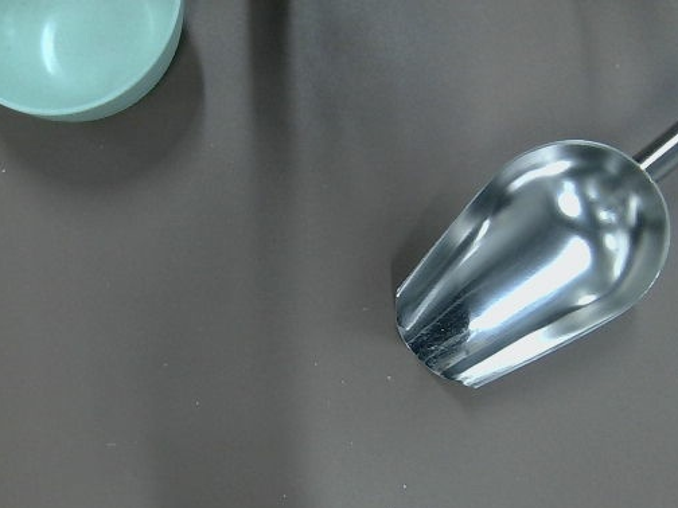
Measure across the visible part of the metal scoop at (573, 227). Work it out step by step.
Physical span ~ 9.8 cm
Endpoints: (533, 150), (619, 314)
Span in pixels = sqrt((619 - 533)**2 + (314 - 150)**2) = 185 px
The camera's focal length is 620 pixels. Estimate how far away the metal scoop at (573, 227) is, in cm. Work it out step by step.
Distance = focal length * physical span / span in pixels = 620 * 9.8 / 185 = 32.8 cm
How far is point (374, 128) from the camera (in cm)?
37.3
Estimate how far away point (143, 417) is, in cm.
37.5
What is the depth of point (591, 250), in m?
0.34
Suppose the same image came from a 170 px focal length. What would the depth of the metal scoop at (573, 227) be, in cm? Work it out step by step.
Distance = focal length * physical span / span in pixels = 170 * 9.8 / 185 = 9.0 cm
